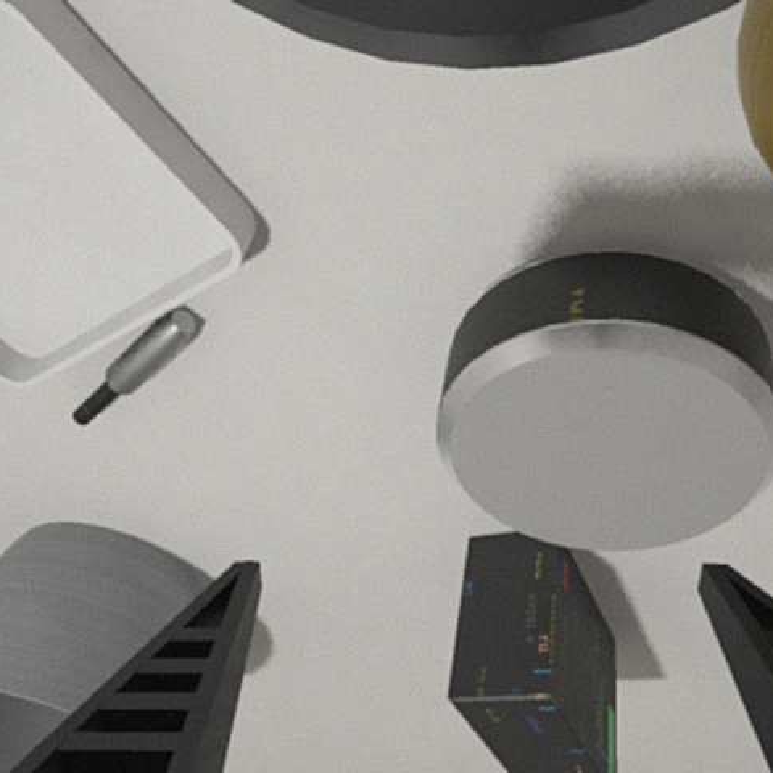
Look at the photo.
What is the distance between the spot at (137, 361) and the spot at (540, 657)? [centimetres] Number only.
15.1
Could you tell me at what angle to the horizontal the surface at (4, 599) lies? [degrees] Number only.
85
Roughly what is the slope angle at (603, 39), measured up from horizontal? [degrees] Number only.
45
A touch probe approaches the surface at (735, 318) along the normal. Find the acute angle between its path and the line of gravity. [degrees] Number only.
90
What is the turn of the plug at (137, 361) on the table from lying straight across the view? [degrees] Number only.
48
